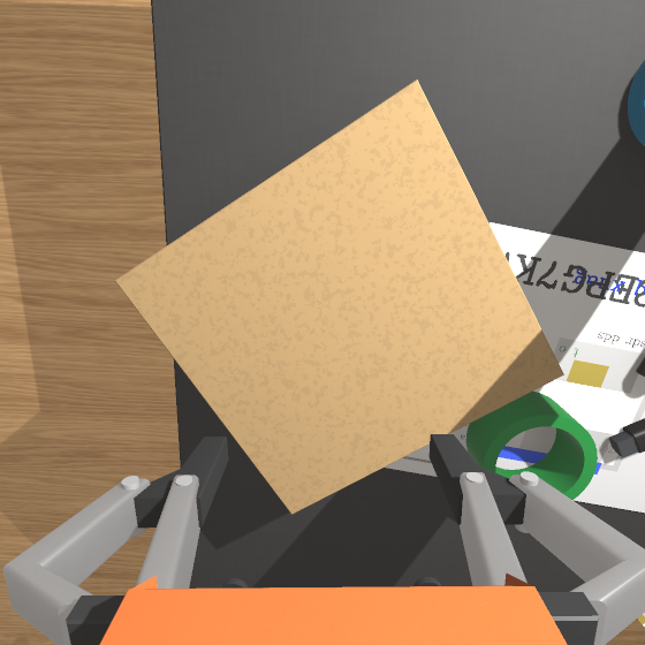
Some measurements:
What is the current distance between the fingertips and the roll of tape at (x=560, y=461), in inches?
The distance separating the roll of tape at (x=560, y=461) from the fingertips is 13.8 inches.
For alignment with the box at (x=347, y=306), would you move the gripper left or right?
From the hand's current position, the box at (x=347, y=306) is to the right.
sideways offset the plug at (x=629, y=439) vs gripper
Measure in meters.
Measured sideways from the fingers, the position of the plug at (x=629, y=439) is 0.282 meters to the right.
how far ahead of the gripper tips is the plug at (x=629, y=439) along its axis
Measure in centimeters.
Ignoring sideways offset, the plug at (x=629, y=439) is ahead of the fingertips along the gripper's axis by 22.9 centimeters.
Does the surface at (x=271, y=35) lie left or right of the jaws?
The surface at (x=271, y=35) lies to the gripper's left.
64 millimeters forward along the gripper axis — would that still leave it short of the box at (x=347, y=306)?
Yep
